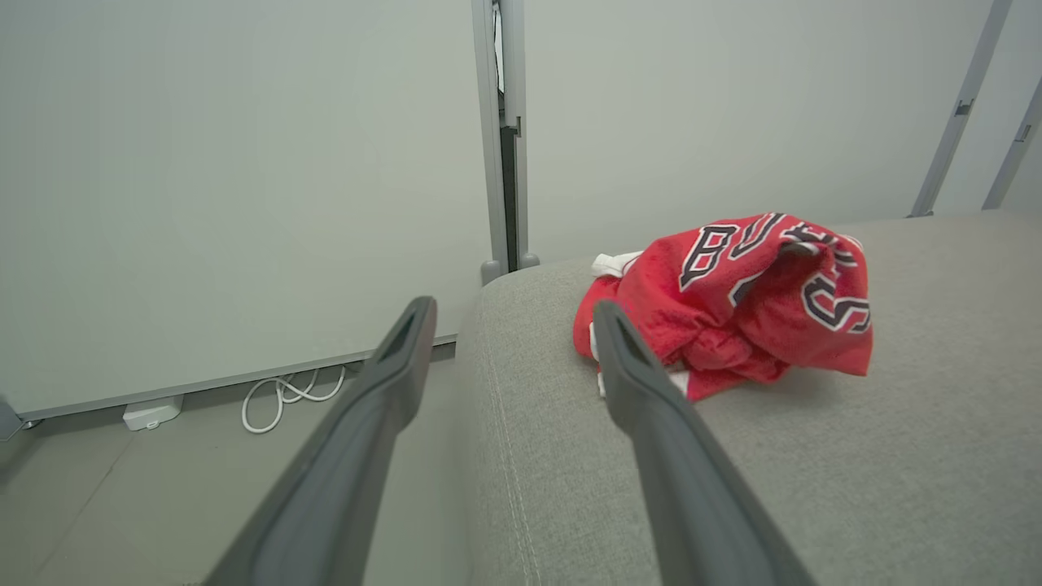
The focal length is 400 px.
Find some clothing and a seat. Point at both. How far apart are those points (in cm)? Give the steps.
Clothing: at (733, 301), depth ~ 24.5 cm
Seat: at (855, 471), depth ~ 22.6 cm
Difference across the image ~ 12.1 cm
Depth difference = 24.5 - 22.6 = 1.9 cm
Total distance = sqrt(difference across the image**2 + depth difference**2) = sqrt(12.1**2 + 1.9**2) = 12.2 cm
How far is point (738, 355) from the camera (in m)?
0.26
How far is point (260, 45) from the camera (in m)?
0.53
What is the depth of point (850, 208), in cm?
94.8
